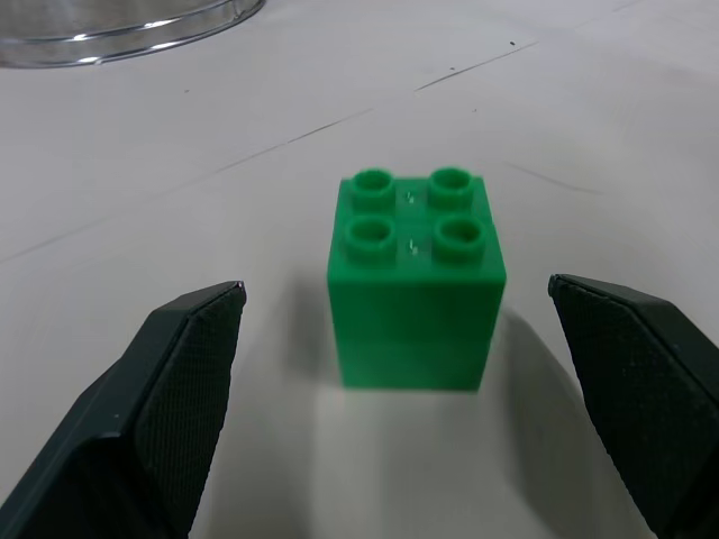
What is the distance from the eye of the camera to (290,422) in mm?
97

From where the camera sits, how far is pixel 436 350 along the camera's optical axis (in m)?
0.09

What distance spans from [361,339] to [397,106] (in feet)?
0.47

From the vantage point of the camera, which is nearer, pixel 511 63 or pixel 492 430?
pixel 492 430

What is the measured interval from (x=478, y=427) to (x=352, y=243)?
49mm

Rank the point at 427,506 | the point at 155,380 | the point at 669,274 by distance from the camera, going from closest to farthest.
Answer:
the point at 155,380, the point at 427,506, the point at 669,274

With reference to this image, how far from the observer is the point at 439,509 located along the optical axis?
84 millimetres

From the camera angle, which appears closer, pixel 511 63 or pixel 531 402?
pixel 531 402

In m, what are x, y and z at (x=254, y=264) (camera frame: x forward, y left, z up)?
(0.133, 0.032, 0.002)

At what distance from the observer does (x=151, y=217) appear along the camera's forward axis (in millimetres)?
155

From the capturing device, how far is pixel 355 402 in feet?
0.33

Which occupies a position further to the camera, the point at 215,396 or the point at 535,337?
the point at 535,337

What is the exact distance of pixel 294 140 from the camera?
0.607ft

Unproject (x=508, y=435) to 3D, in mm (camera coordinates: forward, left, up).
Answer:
(94, -32, -35)

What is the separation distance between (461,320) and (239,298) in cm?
4.6

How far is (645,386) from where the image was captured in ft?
0.22

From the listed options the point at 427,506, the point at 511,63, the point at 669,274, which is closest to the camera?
the point at 427,506

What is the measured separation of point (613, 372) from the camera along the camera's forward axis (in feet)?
0.25

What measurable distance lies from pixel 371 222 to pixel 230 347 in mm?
37

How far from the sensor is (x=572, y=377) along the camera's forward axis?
0.333ft

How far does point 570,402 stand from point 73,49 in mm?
307

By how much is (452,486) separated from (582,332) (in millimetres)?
40

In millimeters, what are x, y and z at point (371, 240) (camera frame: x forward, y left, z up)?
(86, -2, 6)
